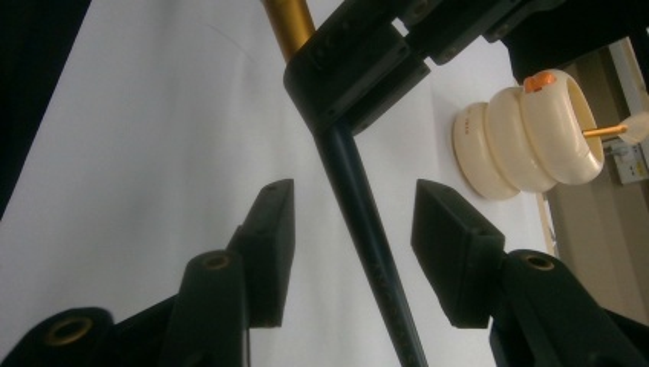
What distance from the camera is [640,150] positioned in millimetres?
1269

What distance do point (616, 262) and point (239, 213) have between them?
1.619m

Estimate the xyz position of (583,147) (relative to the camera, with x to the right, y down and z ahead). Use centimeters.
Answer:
(20.0, -2.8, 25.4)

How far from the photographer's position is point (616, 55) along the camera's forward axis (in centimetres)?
140.8

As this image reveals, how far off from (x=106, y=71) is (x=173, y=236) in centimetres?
7.6

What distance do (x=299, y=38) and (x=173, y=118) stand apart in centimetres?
7.6

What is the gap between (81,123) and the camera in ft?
0.426

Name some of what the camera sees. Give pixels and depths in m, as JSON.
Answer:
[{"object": "brush handle", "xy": [368, 222], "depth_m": 0.112}]

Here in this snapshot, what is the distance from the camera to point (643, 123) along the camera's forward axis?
0.291 meters

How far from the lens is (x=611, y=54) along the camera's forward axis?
4.667 feet

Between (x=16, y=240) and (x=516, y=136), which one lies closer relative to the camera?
(x=16, y=240)

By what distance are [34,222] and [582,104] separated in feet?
1.327

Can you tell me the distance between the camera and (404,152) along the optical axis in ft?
0.882

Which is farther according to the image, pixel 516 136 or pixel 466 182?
pixel 466 182

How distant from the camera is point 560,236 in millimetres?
1422

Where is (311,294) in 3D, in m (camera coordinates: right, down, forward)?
(-0.007, 0.060, 0.180)

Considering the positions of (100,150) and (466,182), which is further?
(466,182)

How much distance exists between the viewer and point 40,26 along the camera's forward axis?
0.128 metres
